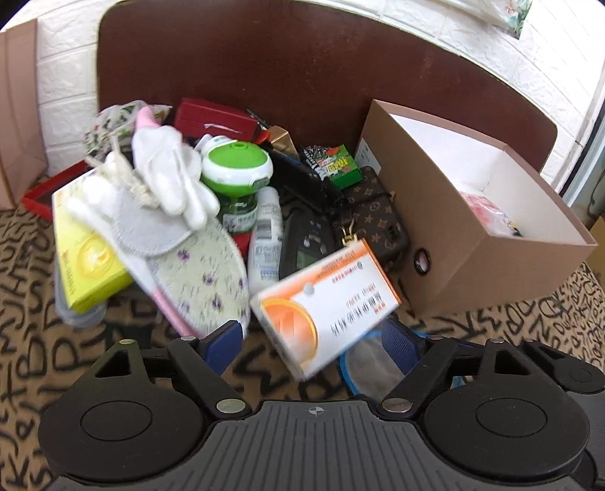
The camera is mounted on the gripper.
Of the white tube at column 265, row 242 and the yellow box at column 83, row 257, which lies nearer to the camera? the yellow box
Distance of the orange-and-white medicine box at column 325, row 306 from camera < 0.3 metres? yep
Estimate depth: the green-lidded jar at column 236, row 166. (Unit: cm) 20.8 centimetres
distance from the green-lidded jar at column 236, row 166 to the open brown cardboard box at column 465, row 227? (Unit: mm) 183 millimetres
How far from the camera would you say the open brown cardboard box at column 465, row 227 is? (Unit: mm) 193 millimetres
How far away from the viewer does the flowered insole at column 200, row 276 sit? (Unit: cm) 18.9 centimetres
